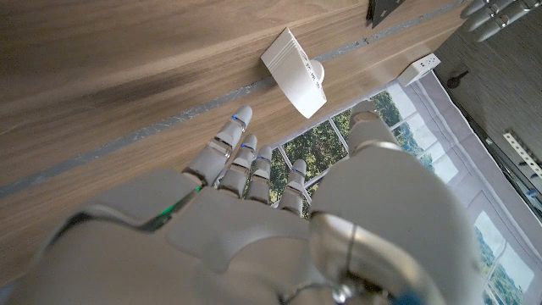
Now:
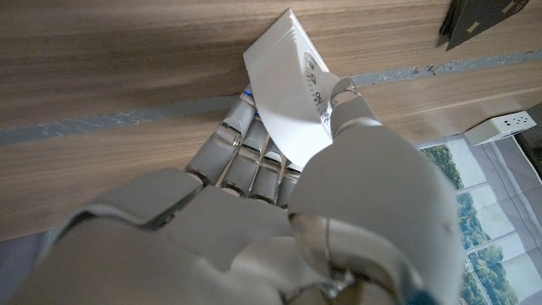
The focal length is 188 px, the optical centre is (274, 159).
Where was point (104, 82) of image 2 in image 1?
[184, 92]
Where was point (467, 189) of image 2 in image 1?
[405, 119]
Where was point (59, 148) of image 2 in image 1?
[142, 147]
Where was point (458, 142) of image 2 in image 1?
[394, 86]
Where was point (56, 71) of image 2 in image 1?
[162, 91]
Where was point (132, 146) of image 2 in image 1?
[185, 136]
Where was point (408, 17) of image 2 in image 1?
[348, 15]
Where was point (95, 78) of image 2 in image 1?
[180, 91]
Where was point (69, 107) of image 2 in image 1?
[160, 113]
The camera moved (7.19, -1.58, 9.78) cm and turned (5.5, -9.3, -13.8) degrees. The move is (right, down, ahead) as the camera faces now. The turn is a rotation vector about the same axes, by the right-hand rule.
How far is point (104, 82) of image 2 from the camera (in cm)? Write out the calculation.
Same point in image 1: (184, 92)
Lens distortion: small, but non-square pixels can throw off triangulation
Depth ≈ 13.3 cm
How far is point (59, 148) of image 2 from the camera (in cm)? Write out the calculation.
Same point in image 1: (142, 147)
Lens distortion: small
With the camera's turn undone = (142, 147) rotated by (-5.5, 9.3, 13.8) degrees = (188, 141)
Shift in x = 188 - 59 = 129 px
Pixels from centre = 188 - 274 = -86 px
Depth = (focal length × move right - pixels from centre × move ahead) / shift = (188 × 7.19 - (-86) × 9.78) / 129 = (1351.72 - (-841.08)) / 129 = 2192.8 / 129 = 17.0 cm
